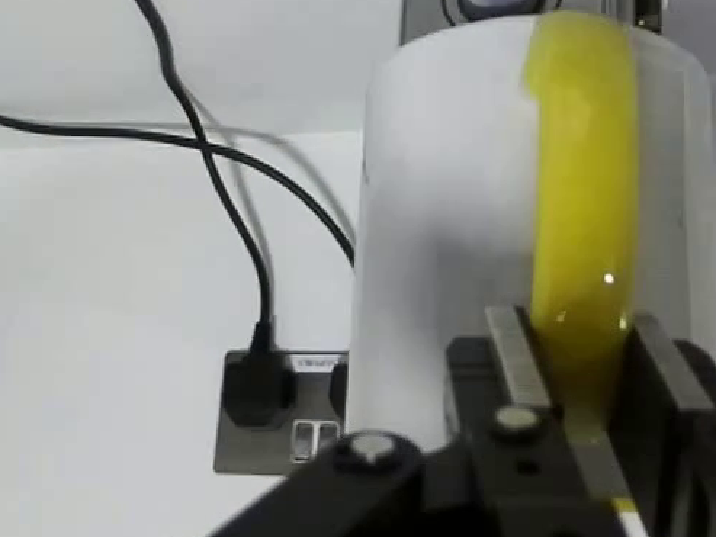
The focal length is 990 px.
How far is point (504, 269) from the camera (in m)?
0.175
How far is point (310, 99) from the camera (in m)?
0.672
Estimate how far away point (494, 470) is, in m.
0.115
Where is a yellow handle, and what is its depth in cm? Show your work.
Position in the image: (581, 63)
Edge pixels: (579, 13), (588, 416)
Apparent size = sqrt((588 - 579)^2 + (416 - 13)^2) = 403 px
Actual size: about 7.0 cm
Distance from the camera = focal length * actual size / apparent size = 990 * 7.0 / 403 = 17.2 cm
